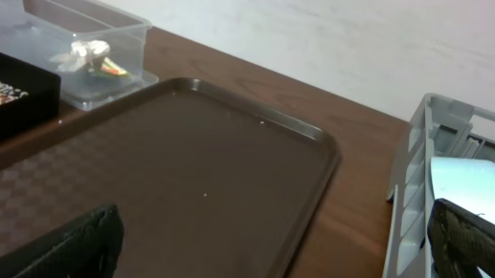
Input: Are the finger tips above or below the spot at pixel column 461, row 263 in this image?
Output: The finger tips appear above the spot at pixel column 461, row 263 in the image.
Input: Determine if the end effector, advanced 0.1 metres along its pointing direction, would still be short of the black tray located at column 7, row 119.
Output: Yes.
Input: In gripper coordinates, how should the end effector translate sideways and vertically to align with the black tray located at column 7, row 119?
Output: Move 28.6 centimetres to the left and 7.2 centimetres down.
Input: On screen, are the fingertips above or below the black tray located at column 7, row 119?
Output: The fingertips appear below the black tray located at column 7, row 119 in the shot.
